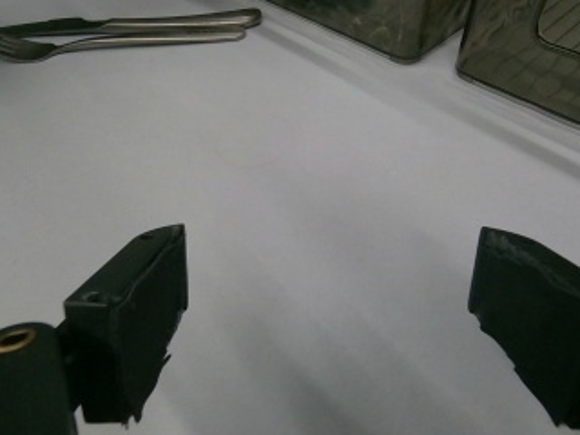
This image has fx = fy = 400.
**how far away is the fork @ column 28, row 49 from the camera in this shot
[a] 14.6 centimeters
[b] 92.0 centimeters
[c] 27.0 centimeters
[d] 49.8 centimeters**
c

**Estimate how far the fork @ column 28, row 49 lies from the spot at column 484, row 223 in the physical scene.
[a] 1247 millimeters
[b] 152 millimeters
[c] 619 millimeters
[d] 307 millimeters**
d

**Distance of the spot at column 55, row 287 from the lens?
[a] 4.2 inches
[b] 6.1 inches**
b

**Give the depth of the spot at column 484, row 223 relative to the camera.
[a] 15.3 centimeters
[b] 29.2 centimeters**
a

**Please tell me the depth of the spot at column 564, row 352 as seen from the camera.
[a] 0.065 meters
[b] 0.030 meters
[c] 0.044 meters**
a

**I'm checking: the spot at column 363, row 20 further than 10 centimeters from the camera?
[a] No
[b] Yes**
b

